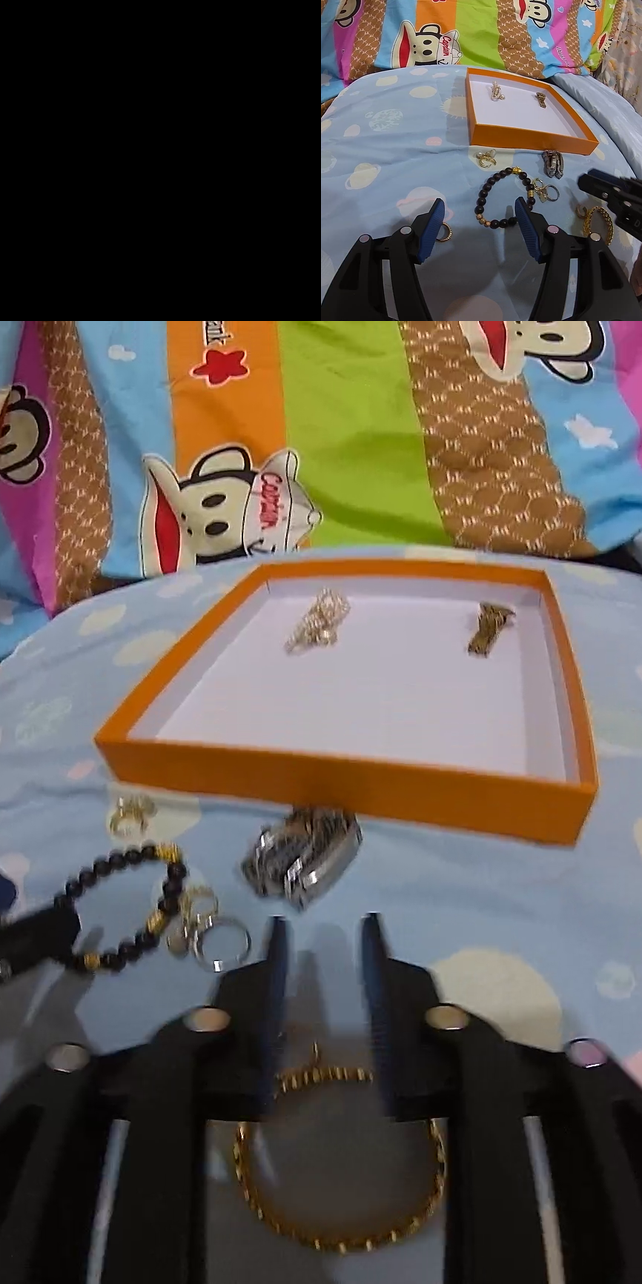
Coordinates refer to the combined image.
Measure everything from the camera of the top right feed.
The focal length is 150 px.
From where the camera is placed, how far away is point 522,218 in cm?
9.9

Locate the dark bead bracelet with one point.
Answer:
[483, 195]

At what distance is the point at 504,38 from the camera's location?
389 mm

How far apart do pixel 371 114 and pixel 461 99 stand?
0.150 meters

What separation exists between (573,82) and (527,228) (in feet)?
1.763

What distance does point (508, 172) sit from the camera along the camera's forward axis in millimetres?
160

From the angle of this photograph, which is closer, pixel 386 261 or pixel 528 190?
pixel 386 261

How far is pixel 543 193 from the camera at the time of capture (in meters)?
0.153

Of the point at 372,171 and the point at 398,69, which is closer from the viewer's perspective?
the point at 372,171

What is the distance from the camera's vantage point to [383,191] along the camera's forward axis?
4.71 inches

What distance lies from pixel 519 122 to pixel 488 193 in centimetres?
13.3

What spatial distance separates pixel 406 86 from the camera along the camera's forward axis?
0.795 feet

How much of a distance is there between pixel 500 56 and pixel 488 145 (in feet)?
1.308

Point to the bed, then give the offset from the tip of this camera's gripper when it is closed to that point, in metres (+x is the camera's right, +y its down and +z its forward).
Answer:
(380, 148), offset (-0.114, -0.048, 0.017)

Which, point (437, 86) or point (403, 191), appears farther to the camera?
point (437, 86)

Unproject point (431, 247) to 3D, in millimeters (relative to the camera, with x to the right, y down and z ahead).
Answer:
(-31, 53, 78)

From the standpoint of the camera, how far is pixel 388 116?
18.2cm

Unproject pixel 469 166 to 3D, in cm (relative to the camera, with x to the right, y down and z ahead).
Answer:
(-1.3, 0.6, 15.9)

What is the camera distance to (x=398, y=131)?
6.62 inches
